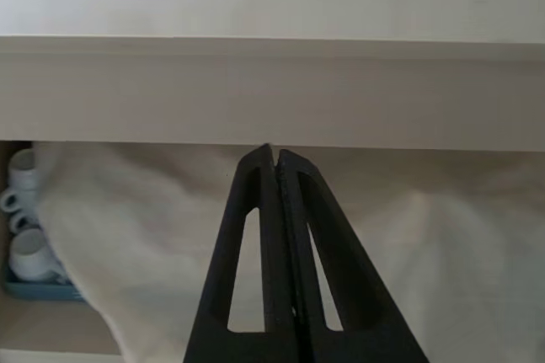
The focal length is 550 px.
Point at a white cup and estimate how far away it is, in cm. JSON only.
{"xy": [34, 264], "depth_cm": 77.8}
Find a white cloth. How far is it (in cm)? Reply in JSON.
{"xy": [461, 215], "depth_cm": 65.6}
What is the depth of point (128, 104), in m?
0.434
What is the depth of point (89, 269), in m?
0.731
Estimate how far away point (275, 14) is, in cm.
40.4
